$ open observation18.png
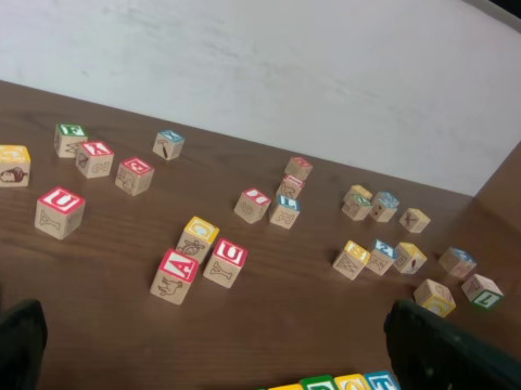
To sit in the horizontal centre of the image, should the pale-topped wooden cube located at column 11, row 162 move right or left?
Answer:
right
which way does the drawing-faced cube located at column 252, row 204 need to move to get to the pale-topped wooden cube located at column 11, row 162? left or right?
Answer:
left
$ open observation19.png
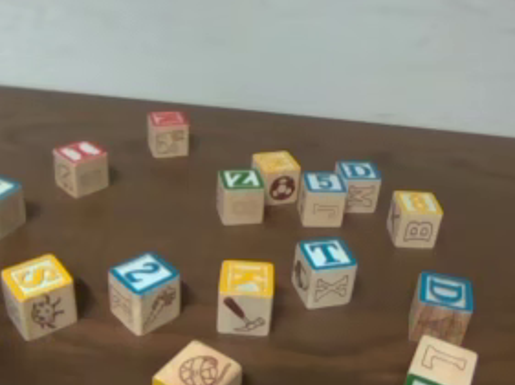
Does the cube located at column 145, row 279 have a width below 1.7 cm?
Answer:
nope
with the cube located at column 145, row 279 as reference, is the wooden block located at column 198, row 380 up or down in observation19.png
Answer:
down
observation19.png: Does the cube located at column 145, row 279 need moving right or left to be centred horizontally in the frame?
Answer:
right
